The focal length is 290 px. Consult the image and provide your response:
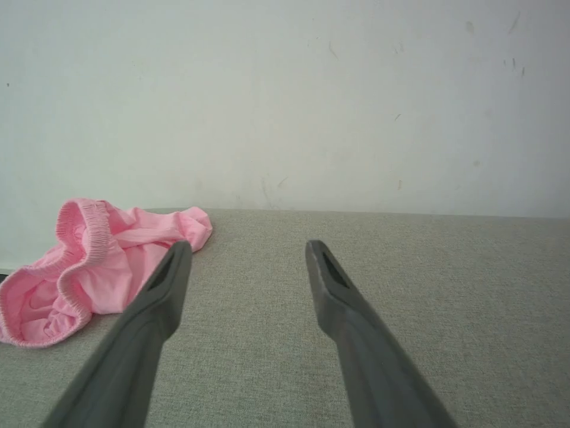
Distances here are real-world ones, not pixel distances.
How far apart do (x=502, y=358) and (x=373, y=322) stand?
9.37 inches

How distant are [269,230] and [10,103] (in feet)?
2.123

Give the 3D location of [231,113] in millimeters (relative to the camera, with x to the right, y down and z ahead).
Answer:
(-100, -190, 542)

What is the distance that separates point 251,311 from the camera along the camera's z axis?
0.933 feet

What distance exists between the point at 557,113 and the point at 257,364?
24.14 inches

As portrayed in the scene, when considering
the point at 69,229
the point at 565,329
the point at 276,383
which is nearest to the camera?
the point at 276,383

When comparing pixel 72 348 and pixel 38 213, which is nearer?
pixel 72 348

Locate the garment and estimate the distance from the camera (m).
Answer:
(89, 269), 0.271 m

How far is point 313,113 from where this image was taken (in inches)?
20.89

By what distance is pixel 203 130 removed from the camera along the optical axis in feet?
1.854

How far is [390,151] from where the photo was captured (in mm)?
559

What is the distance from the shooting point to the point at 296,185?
0.616 metres

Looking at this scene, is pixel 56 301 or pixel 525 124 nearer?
pixel 56 301

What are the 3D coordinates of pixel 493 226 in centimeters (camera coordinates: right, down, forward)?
(27.0, 1.6, 39.8)

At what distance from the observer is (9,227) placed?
2.529 ft

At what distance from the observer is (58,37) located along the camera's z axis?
0.484 metres

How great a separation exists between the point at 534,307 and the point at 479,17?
0.406 metres

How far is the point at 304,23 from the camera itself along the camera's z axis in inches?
17.76
